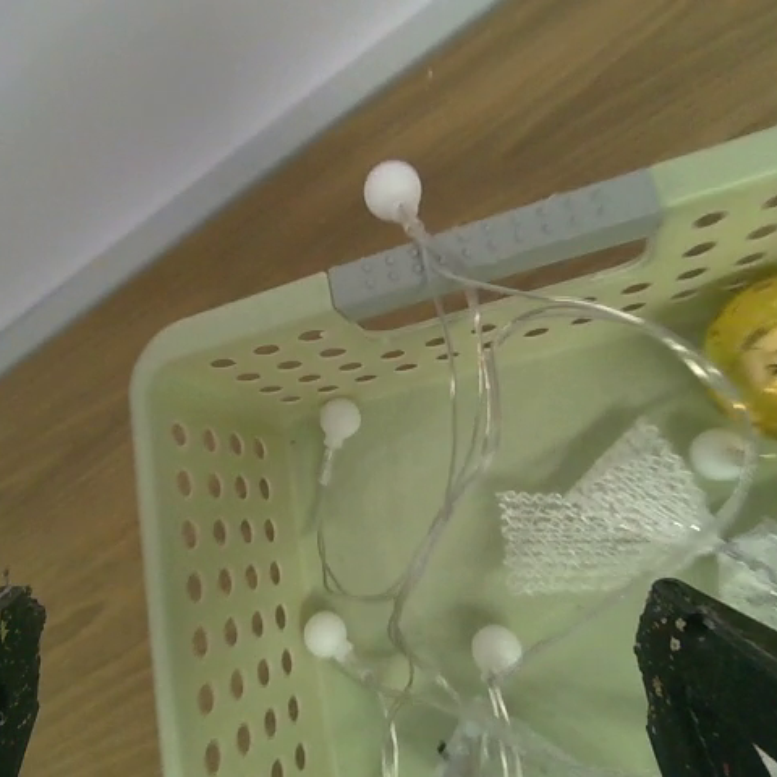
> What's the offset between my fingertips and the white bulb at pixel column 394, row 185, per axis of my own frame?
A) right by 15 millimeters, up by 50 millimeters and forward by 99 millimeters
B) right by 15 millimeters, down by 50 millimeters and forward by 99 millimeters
A) right by 15 millimeters, up by 50 millimeters and forward by 99 millimeters
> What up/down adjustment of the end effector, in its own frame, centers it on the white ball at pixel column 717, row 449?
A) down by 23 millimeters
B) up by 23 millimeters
A) down by 23 millimeters
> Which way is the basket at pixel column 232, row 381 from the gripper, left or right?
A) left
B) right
A) left
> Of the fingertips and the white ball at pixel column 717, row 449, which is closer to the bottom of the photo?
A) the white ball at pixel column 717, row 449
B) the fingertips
B) the fingertips
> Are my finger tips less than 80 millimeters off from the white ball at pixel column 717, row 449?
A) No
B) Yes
A) No
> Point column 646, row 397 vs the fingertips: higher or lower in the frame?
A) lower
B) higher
B) higher
